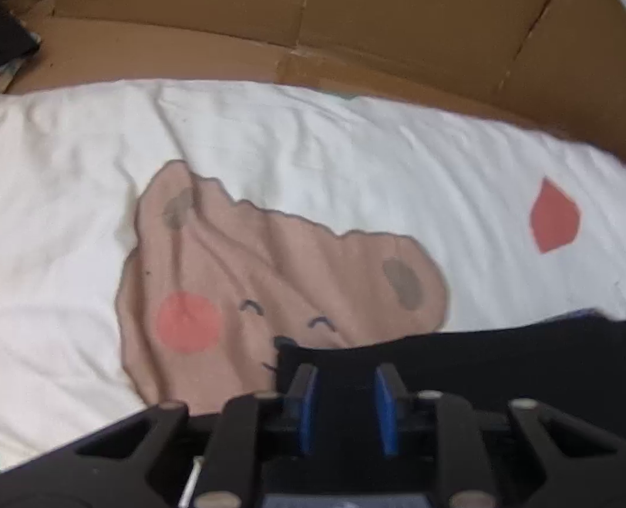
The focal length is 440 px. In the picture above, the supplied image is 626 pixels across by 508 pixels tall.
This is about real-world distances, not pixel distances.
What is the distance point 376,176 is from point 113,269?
0.628ft

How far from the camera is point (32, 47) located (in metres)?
0.333

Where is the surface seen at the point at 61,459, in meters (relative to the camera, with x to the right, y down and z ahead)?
(-0.047, 0.037, 0.063)

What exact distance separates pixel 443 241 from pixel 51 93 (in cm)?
33.9

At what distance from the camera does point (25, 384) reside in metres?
0.197

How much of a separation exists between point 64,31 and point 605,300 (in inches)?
23.45

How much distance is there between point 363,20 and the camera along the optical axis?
363mm

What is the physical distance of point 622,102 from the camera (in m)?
0.345

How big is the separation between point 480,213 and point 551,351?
0.134m

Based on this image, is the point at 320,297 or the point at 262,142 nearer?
the point at 320,297

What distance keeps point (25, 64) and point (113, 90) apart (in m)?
0.156

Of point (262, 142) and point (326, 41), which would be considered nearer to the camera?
point (262, 142)

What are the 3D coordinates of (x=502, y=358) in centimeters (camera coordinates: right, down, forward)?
(10.0, 5.5, 20.9)

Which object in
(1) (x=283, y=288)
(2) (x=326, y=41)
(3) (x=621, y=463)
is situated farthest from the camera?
(2) (x=326, y=41)

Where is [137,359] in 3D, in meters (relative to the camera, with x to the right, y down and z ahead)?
(-0.094, 0.055, 0.213)

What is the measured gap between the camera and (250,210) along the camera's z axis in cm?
27.7

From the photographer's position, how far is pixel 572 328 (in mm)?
219

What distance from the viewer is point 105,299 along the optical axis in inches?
8.92

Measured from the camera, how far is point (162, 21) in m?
0.392

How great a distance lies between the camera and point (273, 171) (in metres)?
0.296

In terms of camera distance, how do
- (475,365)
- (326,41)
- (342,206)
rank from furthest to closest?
(326,41)
(342,206)
(475,365)

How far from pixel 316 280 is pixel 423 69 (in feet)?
0.856
